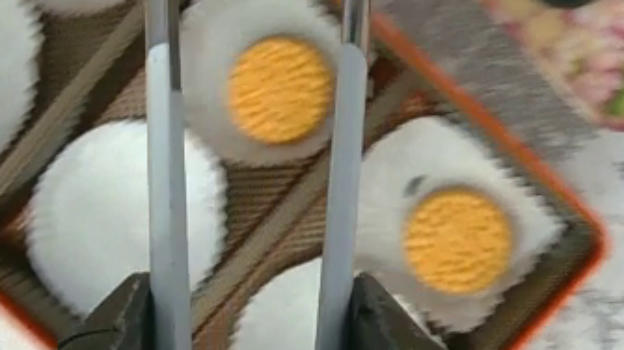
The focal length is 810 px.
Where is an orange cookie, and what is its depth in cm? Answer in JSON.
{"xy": [280, 90], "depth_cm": 37.1}
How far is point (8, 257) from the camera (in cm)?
37.8
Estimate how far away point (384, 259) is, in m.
0.379
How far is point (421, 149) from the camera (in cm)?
37.3
